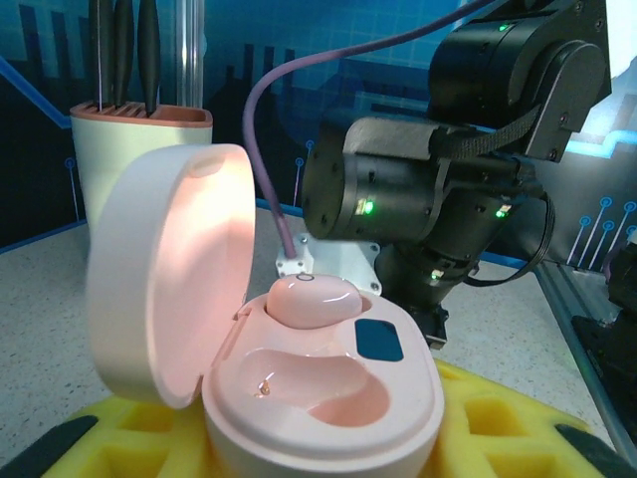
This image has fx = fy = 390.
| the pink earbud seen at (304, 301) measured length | 0.020 metres |
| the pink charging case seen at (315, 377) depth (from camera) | 0.063 metres |
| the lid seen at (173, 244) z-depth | 0.065 metres |
